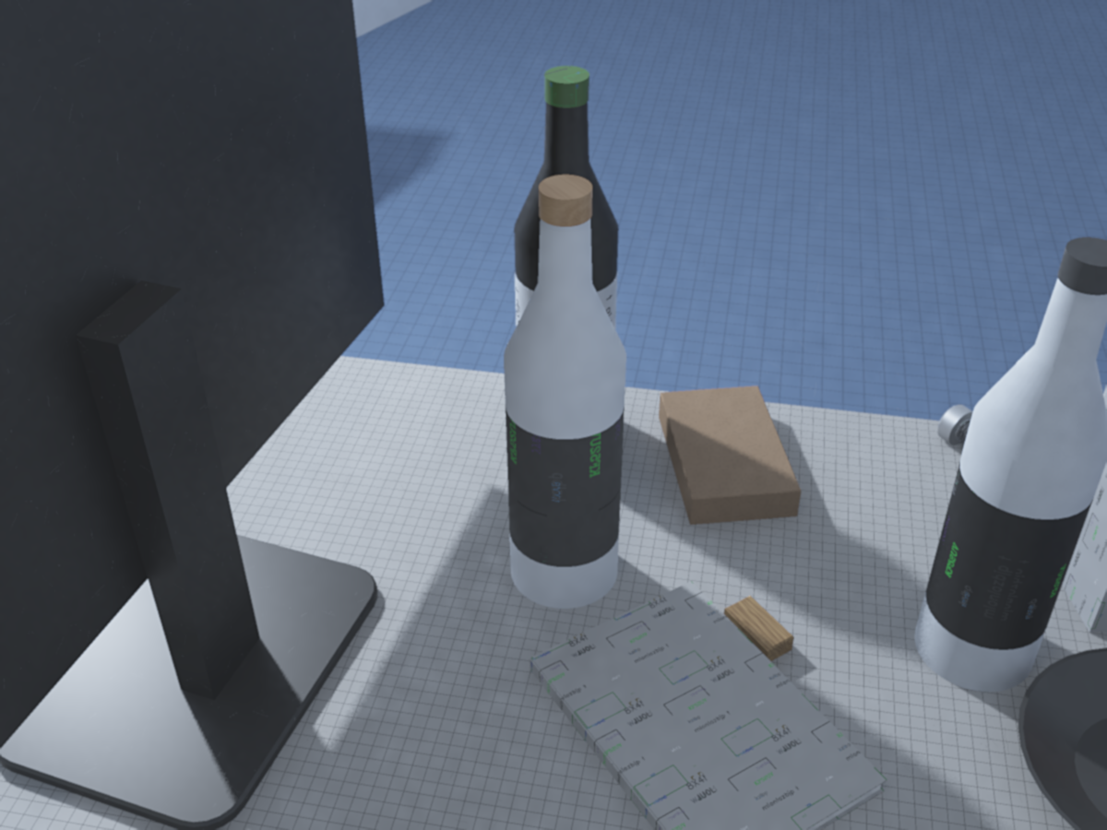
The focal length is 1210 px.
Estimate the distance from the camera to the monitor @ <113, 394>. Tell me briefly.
Looks like 0.615 m.

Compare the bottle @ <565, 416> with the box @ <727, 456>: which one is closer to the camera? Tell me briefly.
Pretty sure it's the bottle.

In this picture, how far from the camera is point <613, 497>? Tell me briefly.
0.793 m, roughly.

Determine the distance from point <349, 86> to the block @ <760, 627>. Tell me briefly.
Close to 0.454 m.

